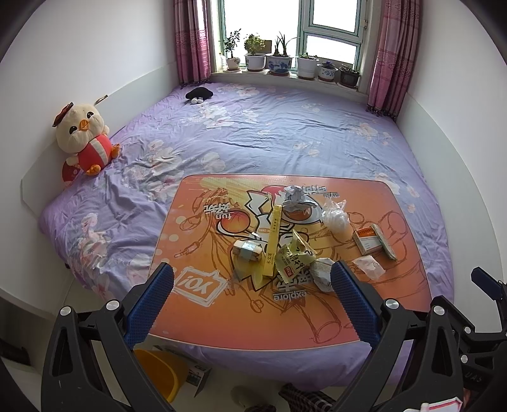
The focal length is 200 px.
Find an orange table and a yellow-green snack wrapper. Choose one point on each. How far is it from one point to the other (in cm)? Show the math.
Orange table: at (196, 304), depth: about 28.0 cm
Yellow-green snack wrapper: at (293, 258), depth: about 29.0 cm
Gap in the image plane: about 17.2 cm
Depth gap = 29.0 - 28.0 = 1.0 cm
Distance = sqrt(gap in the image plane^2 + depth gap^2) = sqrt(17.2^2 + 1.0^2) = 17.2 cm
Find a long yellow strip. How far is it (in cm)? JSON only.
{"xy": [273, 241], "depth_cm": 34.2}
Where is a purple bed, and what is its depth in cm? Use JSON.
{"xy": [269, 136], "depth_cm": 105.0}
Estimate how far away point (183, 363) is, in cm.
61.8
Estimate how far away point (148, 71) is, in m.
1.17
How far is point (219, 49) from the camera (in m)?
1.43
